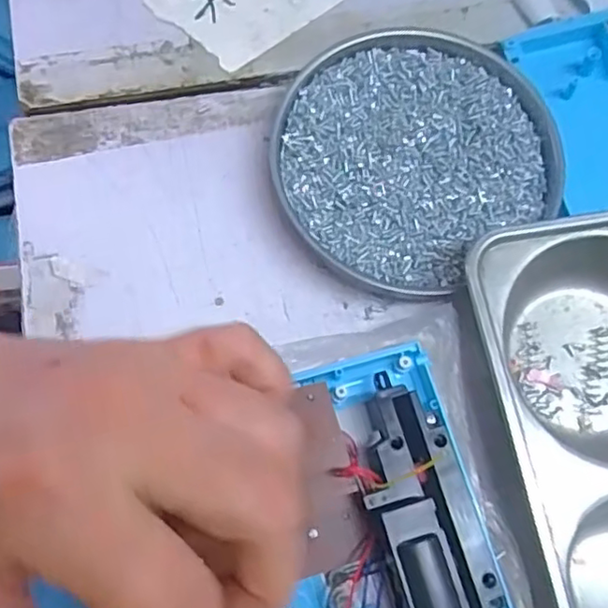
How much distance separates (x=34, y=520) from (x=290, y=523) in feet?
0.19

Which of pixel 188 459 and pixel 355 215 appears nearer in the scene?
pixel 188 459

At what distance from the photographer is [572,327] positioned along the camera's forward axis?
30.6 cm

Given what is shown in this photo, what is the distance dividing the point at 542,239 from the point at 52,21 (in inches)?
10.58

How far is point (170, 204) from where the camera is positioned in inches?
12.57

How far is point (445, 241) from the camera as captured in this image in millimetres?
308

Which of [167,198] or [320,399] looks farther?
[167,198]

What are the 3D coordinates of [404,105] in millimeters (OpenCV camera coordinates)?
(51, -100, 327)

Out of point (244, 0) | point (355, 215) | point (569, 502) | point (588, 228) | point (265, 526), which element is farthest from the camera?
point (244, 0)

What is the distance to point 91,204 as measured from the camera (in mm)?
317

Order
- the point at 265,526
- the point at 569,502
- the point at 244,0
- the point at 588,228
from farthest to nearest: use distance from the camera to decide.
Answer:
1. the point at 244,0
2. the point at 588,228
3. the point at 569,502
4. the point at 265,526

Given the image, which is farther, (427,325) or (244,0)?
(244,0)

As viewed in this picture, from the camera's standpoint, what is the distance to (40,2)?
1.118 ft

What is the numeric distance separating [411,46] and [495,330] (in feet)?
0.51

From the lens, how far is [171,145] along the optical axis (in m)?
0.33

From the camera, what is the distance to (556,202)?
304mm

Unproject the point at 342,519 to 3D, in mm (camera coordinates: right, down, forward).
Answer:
(15, 81, 243)

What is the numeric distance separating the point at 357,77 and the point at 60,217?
162 millimetres

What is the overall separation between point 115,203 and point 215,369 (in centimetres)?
16.4

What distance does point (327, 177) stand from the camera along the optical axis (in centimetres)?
31.5

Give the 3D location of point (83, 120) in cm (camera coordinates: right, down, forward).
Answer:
(-11.2, -9.3, 32.8)

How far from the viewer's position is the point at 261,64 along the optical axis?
33.6cm

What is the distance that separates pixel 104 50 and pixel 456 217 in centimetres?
19.8
